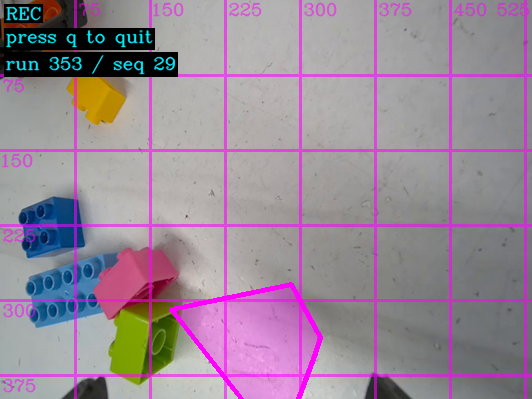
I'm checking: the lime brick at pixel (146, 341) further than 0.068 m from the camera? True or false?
true
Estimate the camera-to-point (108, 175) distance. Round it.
0.19 m
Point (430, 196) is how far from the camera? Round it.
0.15 m
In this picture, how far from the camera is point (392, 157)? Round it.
0.15 m
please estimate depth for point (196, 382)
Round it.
0.16 m
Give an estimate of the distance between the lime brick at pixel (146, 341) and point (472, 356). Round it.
0.15 m
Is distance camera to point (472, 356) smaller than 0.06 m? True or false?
false
